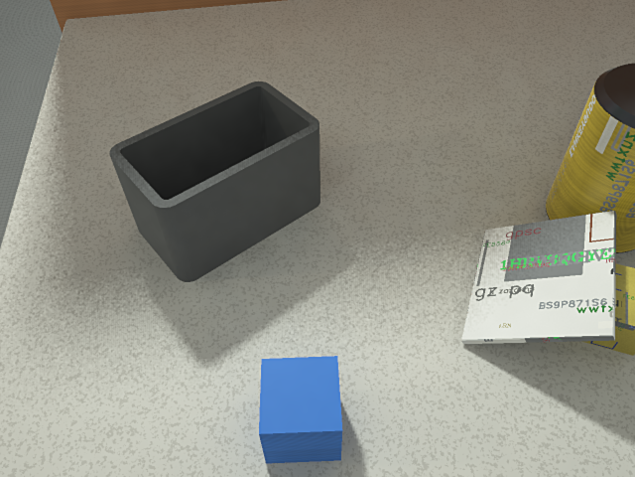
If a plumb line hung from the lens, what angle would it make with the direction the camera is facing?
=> 41°
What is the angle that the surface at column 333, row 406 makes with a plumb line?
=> 90°
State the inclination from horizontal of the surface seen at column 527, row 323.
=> 32°
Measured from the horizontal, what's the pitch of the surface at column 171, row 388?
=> 0°
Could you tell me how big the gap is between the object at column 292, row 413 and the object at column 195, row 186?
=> 10 centimetres
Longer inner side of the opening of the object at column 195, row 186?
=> 11 centimetres
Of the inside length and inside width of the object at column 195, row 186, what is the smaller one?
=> 6 centimetres
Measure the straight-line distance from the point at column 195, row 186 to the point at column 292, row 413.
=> 15 centimetres
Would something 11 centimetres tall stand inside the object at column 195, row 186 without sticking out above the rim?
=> no
